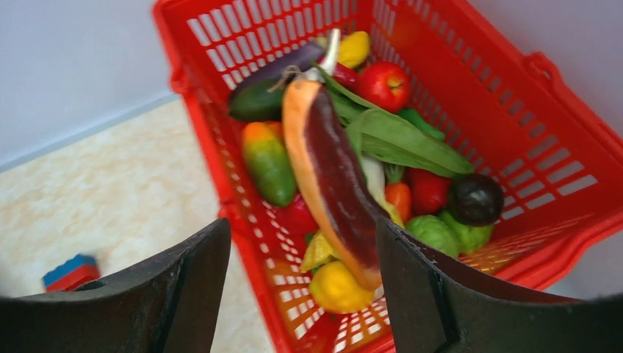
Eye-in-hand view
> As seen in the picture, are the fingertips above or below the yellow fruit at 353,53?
below
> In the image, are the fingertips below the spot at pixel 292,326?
no
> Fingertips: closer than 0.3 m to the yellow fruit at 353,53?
no
